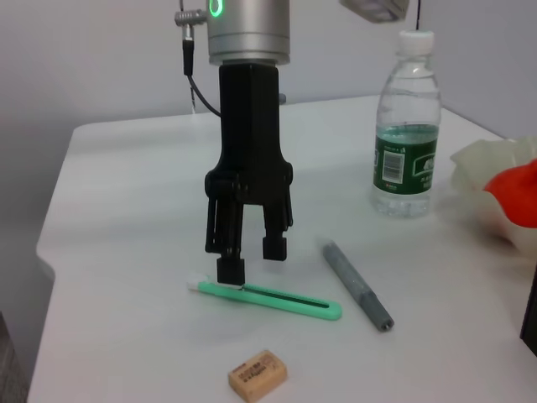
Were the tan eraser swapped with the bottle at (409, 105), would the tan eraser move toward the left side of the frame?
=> no
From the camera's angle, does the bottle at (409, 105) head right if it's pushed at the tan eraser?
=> no
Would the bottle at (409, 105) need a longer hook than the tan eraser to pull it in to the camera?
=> yes
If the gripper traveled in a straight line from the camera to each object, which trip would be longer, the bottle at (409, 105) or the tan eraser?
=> the bottle
